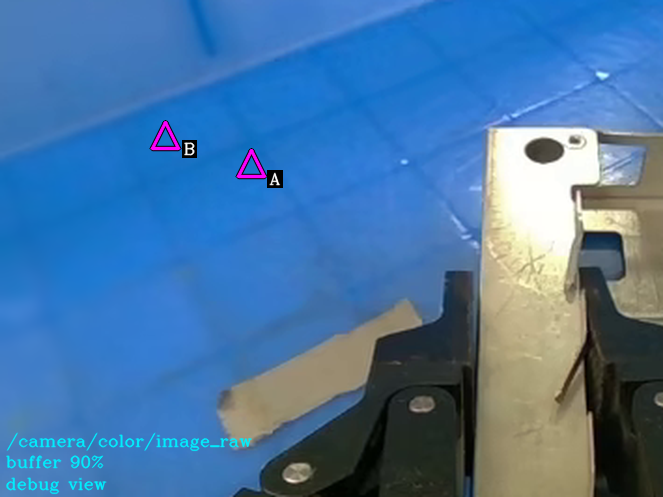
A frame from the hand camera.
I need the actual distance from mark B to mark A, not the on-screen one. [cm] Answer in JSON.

{"answer_cm": 4.7}

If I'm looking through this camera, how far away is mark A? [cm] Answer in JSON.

{"answer_cm": 34.8}

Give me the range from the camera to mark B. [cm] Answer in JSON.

{"answer_cm": 37.1}

